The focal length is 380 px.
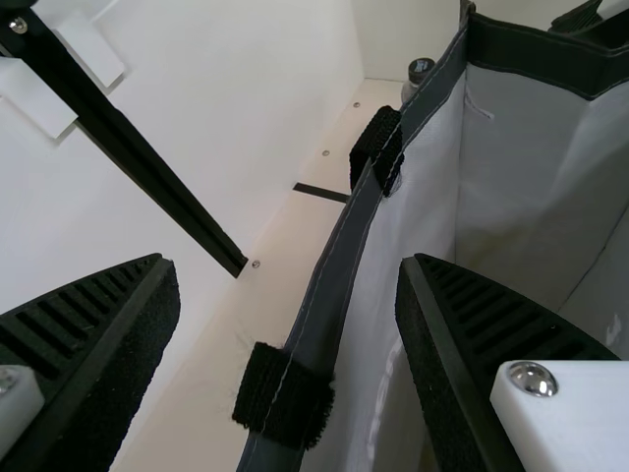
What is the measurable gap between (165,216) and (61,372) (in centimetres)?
44.8

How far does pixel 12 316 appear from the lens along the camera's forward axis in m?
0.082

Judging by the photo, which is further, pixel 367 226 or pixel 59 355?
pixel 367 226

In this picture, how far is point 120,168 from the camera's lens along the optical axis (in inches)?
16.93

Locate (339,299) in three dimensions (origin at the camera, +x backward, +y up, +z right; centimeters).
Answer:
(-16.3, -2.9, 1.1)

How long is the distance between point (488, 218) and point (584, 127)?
0.122m

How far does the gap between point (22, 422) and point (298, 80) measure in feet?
2.147

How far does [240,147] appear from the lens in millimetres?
578

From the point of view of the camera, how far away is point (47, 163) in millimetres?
364

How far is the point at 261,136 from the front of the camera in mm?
612

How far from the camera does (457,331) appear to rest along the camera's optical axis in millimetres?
85

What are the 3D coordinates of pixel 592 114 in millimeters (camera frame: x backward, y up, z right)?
(-191, 58, 140)

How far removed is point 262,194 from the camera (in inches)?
25.66

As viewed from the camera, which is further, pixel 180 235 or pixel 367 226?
pixel 180 235

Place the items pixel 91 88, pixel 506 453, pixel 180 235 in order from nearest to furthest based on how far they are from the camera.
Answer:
pixel 506 453, pixel 91 88, pixel 180 235

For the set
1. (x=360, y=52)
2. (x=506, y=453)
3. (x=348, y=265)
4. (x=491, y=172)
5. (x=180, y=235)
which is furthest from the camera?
(x=360, y=52)

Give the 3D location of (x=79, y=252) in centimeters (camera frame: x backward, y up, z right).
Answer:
(-41.1, -2.4, -25.4)

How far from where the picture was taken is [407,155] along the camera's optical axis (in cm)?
20.4

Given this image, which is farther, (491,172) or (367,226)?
(491,172)

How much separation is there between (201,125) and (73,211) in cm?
19.3

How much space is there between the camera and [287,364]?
133 mm

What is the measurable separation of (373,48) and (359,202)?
2.316 feet

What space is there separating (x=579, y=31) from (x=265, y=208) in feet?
1.650
